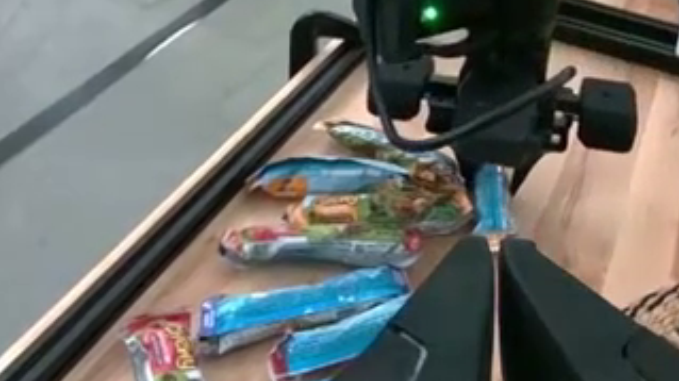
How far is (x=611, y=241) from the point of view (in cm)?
49.3

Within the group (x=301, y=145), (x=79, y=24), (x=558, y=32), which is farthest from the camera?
(x=79, y=24)

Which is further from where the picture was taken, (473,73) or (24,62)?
(24,62)

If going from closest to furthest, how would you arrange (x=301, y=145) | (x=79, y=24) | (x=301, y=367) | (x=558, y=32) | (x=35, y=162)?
(x=301, y=367) < (x=301, y=145) < (x=558, y=32) < (x=35, y=162) < (x=79, y=24)

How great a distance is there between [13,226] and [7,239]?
36 mm

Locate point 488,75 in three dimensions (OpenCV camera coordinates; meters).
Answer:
(0.096, -0.074, 0.431)

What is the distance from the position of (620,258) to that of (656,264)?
2.6 cm

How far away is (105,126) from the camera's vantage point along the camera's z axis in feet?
6.165

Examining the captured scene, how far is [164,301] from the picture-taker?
0.454 metres

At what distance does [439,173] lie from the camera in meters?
0.515

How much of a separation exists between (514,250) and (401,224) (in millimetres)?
386

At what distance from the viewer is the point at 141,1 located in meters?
2.346

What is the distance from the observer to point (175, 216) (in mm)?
493

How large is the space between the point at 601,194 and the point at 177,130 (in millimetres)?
1483

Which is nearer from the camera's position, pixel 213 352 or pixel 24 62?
pixel 213 352

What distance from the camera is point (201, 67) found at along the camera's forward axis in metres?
2.075

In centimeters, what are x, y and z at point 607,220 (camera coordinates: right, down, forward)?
(20.6, 2.3, 50.9)

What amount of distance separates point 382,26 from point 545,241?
206 millimetres

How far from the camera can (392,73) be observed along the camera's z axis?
1.471ft

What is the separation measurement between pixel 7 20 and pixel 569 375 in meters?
2.474

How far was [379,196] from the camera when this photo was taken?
1.627ft

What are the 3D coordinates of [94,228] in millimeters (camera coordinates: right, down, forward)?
(-535, 82, 1620)
